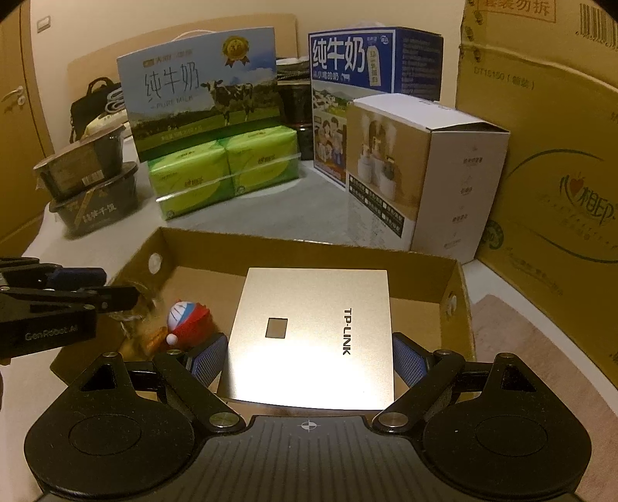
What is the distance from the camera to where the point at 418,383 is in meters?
0.073

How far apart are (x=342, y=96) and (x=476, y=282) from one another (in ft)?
1.086

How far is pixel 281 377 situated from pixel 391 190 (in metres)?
0.207

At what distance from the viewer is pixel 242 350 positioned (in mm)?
132

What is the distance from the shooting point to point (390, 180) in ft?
0.851

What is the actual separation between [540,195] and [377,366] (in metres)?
0.268

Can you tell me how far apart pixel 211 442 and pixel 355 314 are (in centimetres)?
10.1

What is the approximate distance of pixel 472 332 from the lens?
0.187 m

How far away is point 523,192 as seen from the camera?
24.7 centimetres

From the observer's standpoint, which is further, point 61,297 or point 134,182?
point 134,182

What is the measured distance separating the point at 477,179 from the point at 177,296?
35.2cm

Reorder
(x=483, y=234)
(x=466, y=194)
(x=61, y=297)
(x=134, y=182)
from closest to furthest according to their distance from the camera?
(x=61, y=297) → (x=466, y=194) → (x=483, y=234) → (x=134, y=182)

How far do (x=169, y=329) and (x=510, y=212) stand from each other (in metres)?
0.379

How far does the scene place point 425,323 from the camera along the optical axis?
27.2 centimetres

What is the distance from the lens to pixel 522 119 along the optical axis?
210mm

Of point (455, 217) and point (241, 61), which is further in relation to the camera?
point (241, 61)

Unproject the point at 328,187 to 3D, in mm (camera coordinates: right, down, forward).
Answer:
(34, -142, 496)

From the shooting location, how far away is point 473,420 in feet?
0.168

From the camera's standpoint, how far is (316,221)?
1.367 ft

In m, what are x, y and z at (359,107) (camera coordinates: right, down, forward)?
(0.052, -0.166, 0.263)

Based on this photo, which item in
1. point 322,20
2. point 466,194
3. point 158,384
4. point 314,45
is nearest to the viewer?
point 158,384

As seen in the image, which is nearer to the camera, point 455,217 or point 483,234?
point 455,217

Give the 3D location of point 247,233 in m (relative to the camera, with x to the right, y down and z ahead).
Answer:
(-0.088, -0.049, 0.404)
